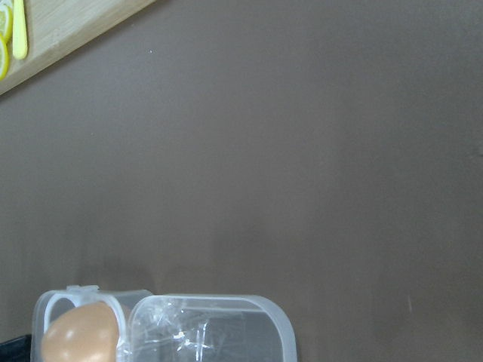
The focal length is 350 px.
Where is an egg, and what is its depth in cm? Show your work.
Position in the image: (83, 335)
Endpoints: (47, 332), (118, 332)
Apparent span = 118 − 47 = 71 px
Physical span ≈ 4.3 cm
Depth = focal length × physical span ÷ apparent span = 350 × 4.3 ÷ 71 = 21.2 cm
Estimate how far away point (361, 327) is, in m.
0.17
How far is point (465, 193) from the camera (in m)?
0.16
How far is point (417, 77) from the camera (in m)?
0.17
